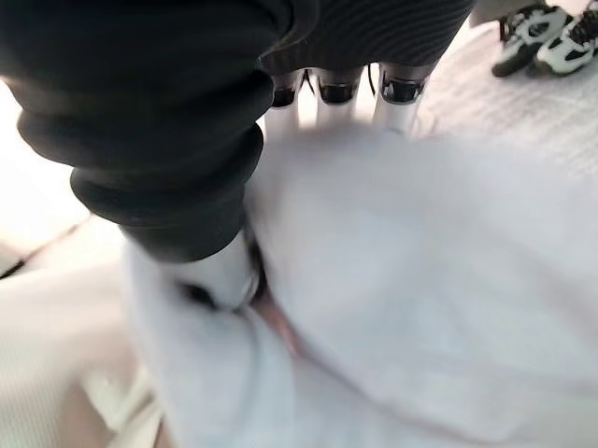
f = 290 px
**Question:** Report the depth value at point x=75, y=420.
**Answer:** ~0.225 meters

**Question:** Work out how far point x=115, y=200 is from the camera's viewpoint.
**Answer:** ~0.071 meters

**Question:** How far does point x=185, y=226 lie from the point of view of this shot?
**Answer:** ~0.082 meters

